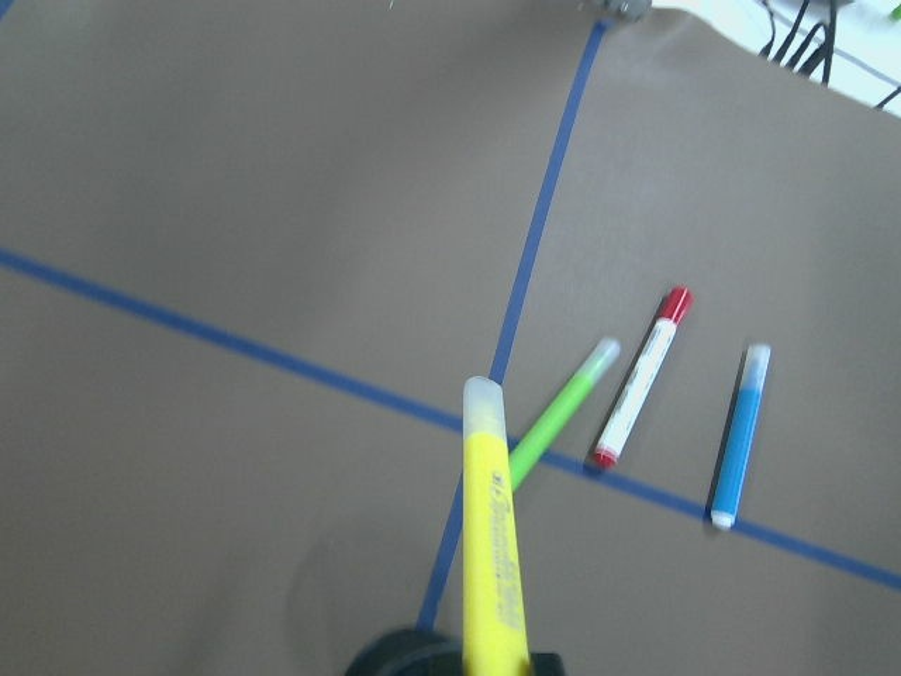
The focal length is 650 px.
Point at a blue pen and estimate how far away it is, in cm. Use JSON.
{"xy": [727, 496], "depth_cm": 43.5}
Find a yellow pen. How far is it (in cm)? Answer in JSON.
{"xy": [496, 647], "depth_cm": 14.3}
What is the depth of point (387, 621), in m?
0.38
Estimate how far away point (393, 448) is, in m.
0.41
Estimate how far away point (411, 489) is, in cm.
40.4
